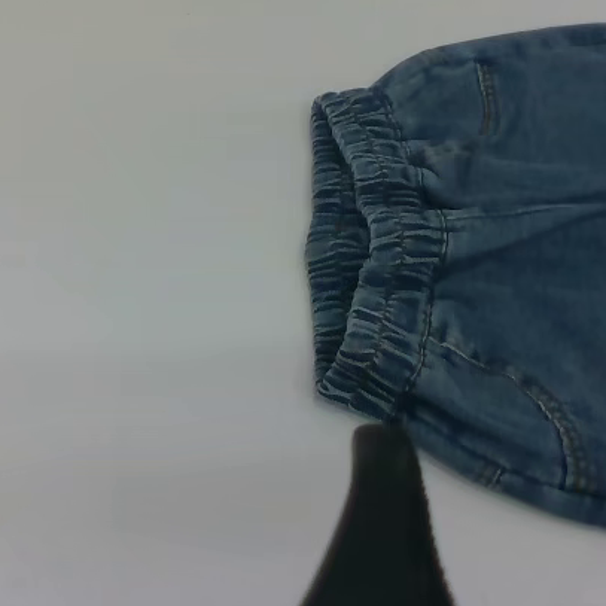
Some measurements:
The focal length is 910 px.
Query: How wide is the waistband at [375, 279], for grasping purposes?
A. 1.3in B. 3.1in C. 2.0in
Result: B. 3.1in
